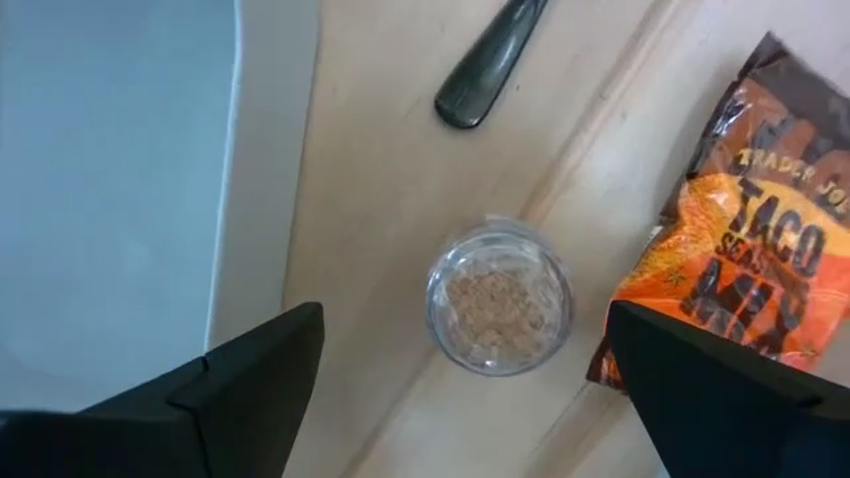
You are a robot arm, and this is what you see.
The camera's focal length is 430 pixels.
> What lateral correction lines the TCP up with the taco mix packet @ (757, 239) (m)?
right: 0.095m
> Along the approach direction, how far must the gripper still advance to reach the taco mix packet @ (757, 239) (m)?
0.032m
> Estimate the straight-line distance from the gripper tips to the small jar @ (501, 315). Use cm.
1.0cm
